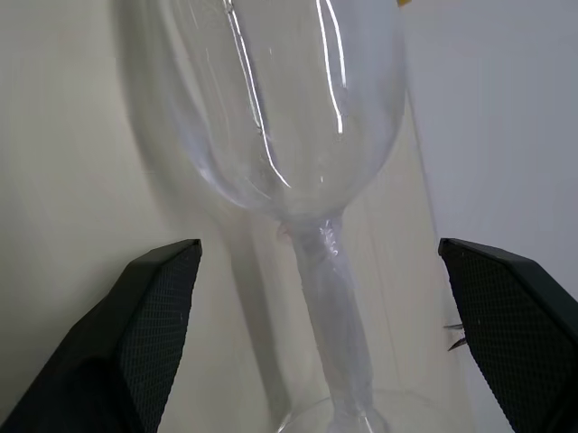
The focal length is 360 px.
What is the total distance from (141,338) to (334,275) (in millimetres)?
73

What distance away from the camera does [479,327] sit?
3.22 inches

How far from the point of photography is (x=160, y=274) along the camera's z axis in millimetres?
73

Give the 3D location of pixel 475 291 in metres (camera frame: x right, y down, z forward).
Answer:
(0.046, 0.018, 0.084)

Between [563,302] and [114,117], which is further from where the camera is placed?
[114,117]

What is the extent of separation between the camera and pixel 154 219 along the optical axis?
118mm

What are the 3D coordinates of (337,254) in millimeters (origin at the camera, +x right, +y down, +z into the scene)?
(19, 14, 124)

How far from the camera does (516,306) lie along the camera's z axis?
0.070 m

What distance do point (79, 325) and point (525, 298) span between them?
0.265 feet

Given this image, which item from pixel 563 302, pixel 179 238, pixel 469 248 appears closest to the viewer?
pixel 563 302

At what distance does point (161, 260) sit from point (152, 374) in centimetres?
2.3

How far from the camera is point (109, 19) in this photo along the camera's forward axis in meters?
0.115

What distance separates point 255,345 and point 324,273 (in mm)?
50

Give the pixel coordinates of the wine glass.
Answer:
(272, 118)

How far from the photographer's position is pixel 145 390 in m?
0.066

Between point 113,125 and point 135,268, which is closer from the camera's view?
point 135,268

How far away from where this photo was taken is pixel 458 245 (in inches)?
3.71

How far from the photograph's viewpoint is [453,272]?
0.316 feet
